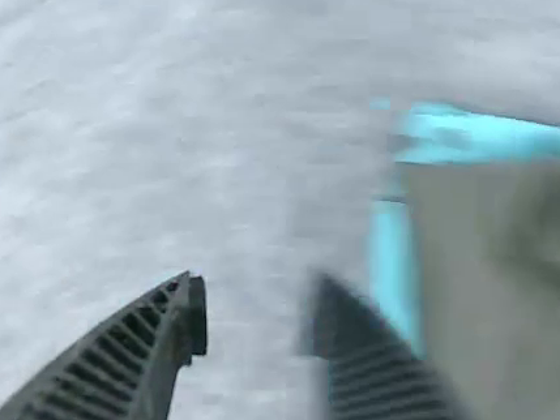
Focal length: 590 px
Quick one: depth of the spot at pixel [167, 39]?
The spot at pixel [167, 39] is at a depth of 29.6 cm.

Say the depth of the spot at pixel [230, 331].
From where the picture was taken, the spot at pixel [230, 331] is about 29.5 cm away.

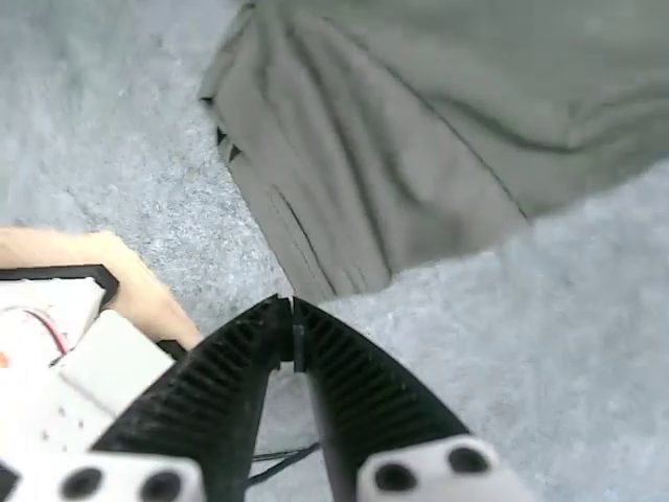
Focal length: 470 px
Quick one: depth of the spot at pixel [471, 309]?
The spot at pixel [471, 309] is at a depth of 23.0 cm.

Say the depth of the spot at pixel [594, 165].
From where the picture was taken, the spot at pixel [594, 165] is about 19.6 cm away.

